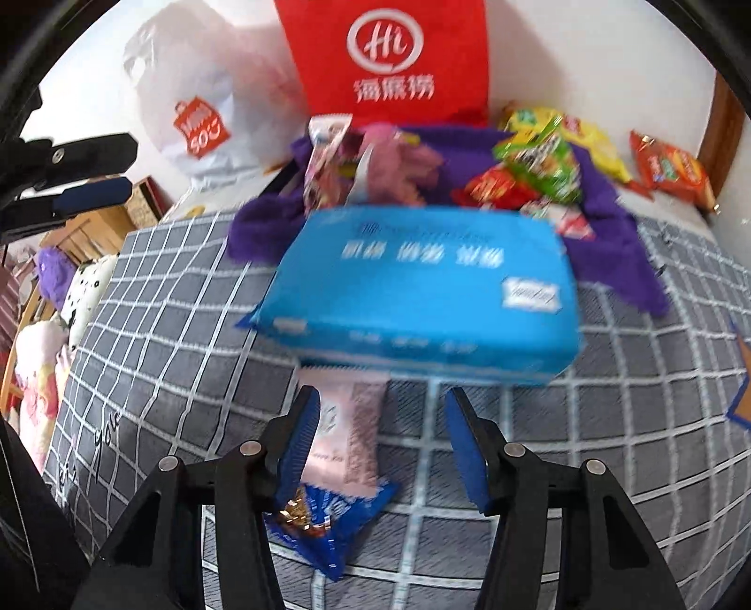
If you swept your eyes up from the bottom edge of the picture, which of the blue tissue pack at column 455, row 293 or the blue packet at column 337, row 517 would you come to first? the blue packet
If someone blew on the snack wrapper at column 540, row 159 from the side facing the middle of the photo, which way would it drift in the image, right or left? right
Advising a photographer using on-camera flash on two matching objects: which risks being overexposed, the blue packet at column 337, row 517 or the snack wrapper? the blue packet
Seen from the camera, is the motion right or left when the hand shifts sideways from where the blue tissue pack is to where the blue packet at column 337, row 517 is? left
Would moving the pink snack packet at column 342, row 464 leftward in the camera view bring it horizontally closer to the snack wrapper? no
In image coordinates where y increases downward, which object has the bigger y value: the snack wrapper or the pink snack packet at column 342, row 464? the pink snack packet
